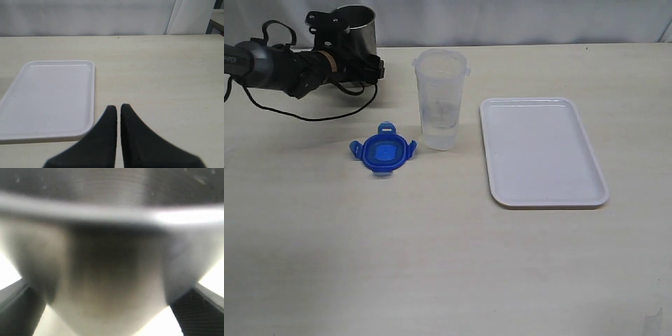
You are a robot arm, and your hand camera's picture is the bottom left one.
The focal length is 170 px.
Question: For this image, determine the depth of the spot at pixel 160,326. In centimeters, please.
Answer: 15.8 centimeters

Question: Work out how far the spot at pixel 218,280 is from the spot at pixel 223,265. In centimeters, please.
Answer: 2.3 centimeters

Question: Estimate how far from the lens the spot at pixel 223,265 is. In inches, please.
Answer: 8.0 inches

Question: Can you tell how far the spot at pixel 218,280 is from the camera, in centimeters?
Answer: 19.1 centimeters

